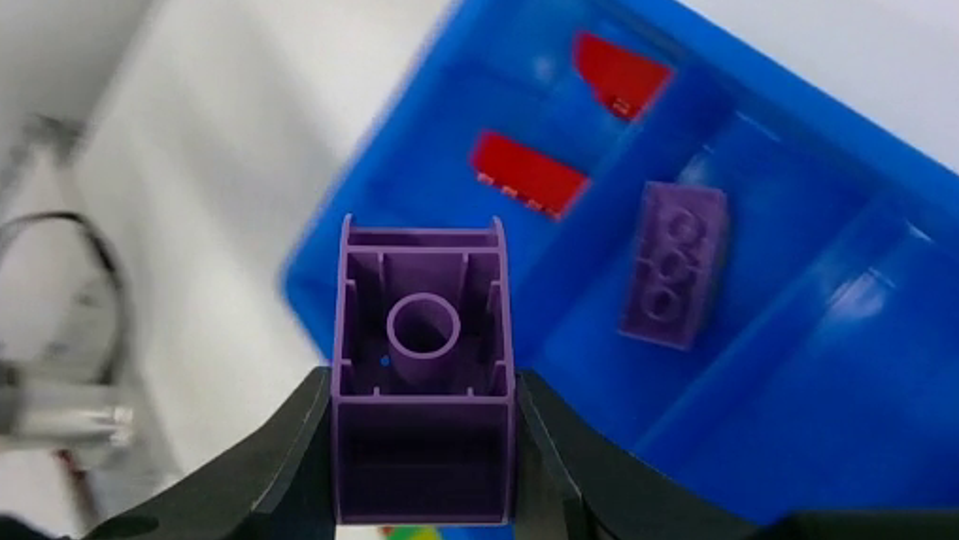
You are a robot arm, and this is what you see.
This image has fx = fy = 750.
Give me the longest visible dimension of the purple brick @ 682,221. Tell me briefly. Answer: That's around 2.5 inches.
Compared to 1.7 inches, is the purple brick @ 682,221 wider? Answer: no
